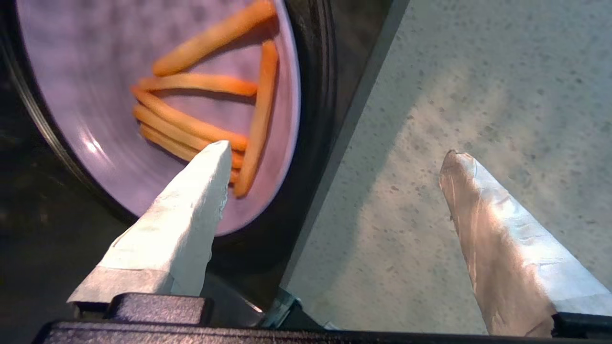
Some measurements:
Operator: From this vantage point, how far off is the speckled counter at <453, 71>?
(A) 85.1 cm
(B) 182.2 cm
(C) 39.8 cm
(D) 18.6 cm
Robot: D
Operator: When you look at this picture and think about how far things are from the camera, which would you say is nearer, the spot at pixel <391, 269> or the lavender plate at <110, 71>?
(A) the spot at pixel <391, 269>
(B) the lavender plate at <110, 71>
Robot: B
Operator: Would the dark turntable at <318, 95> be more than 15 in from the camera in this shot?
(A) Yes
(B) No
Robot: B
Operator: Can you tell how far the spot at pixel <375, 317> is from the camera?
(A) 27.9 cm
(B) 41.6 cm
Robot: A
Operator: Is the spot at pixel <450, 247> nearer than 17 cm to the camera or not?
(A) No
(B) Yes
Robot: A
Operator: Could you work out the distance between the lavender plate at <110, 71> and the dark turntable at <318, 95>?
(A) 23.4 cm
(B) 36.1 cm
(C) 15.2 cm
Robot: C
